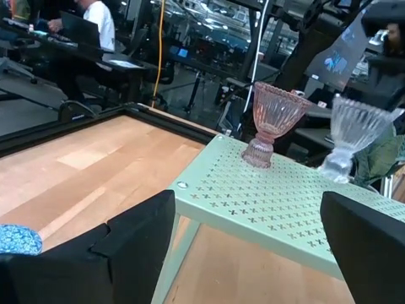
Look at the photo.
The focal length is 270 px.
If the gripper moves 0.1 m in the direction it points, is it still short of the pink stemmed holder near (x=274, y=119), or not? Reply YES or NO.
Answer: YES
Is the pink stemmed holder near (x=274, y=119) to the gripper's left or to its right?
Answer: Right, as far as I can tell.
